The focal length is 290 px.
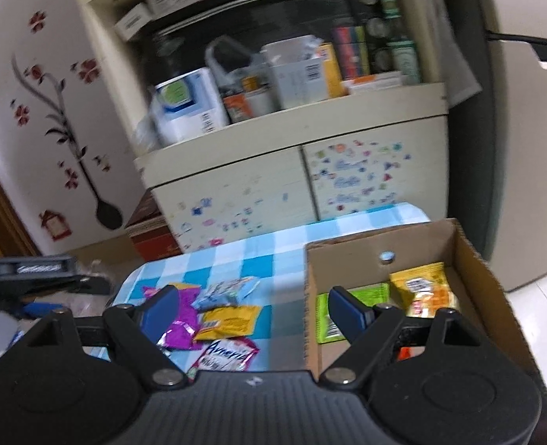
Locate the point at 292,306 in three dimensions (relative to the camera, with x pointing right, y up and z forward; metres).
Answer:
(0.025, -0.108, 0.370)

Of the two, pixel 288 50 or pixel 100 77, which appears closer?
pixel 288 50

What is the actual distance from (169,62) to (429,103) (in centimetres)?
45.6

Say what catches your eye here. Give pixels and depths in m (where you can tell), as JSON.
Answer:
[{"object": "cardboard box", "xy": [485, 271], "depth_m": 0.245}, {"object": "green packet", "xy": [326, 311]}, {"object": "yellow-orange packet", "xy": [422, 289], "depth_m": 0.288}, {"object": "fridge", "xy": [533, 133]}]

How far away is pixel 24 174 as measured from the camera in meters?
0.917

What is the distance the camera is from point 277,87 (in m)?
0.400

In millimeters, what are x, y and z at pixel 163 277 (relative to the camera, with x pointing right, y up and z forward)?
(-199, -101, 500)

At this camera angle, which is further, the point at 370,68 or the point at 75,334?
the point at 370,68

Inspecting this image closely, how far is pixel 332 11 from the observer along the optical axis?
15.93 inches

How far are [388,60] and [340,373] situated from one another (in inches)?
21.04

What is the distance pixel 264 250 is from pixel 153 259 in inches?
16.81

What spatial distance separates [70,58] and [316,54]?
0.905m

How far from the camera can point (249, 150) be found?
0.449m

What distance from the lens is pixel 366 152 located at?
1.484 ft

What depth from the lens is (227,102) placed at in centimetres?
43.9

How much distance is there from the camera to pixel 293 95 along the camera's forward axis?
16.16 inches

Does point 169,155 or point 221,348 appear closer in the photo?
point 221,348

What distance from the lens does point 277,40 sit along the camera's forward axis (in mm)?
445
